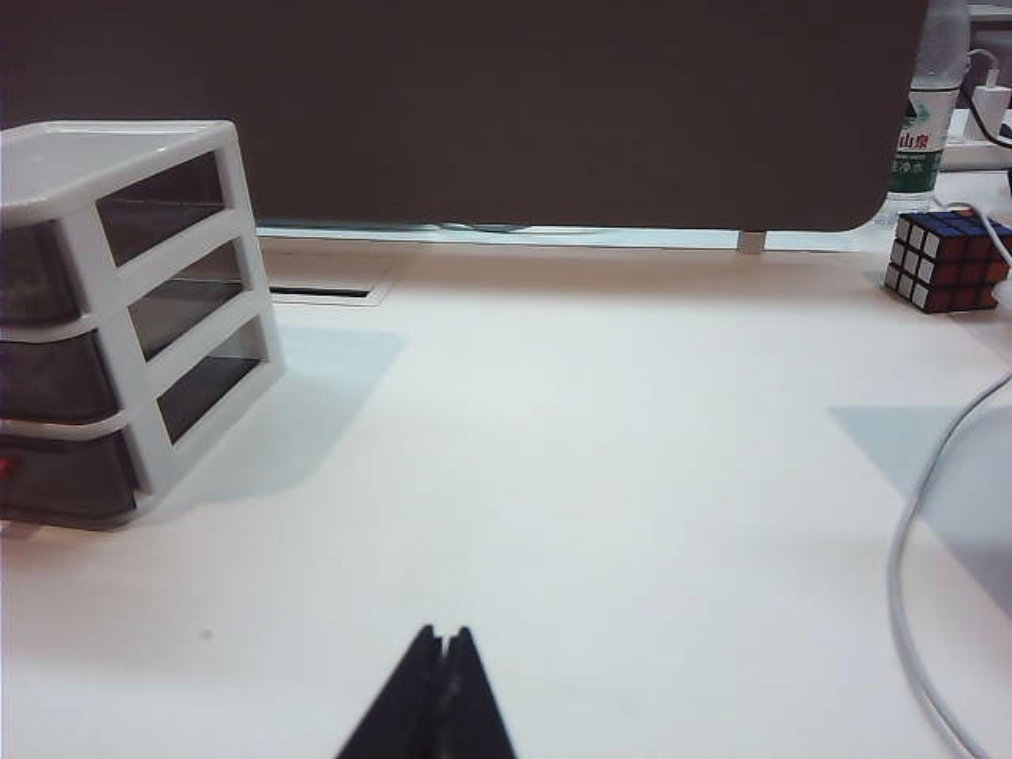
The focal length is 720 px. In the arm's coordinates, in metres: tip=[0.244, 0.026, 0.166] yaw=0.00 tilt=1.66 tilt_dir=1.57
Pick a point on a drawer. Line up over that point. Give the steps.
Drawer: pixel (128, 317)
Where the gripper would land: below the image
Offset right in the image ≈ -0.170 m
Offset up in the image ≈ 0.232 m
Image right, in the arm's axes = (cos(yaw), sin(yaw)) = (cos(0.00), sin(0.00)) = (1.000, 0.000)
Image up, in the arm's axes = (-sin(yaw), cos(yaw)) = (0.000, 1.000)
Move = offset right × image right + offset up × image up = -0.170 × (1.000, 0.000) + 0.232 × (0.000, 1.000) = (-0.170, 0.232) m
Goal = tip + move = (0.244, 0.026) + (-0.170, 0.232) = (0.074, 0.258) m
Length of the move = √((-0.170)² + 0.232²) = 0.288 m
Lined up to begin with (within 0.02 m)? 0.288 ≥ 0.02, so no
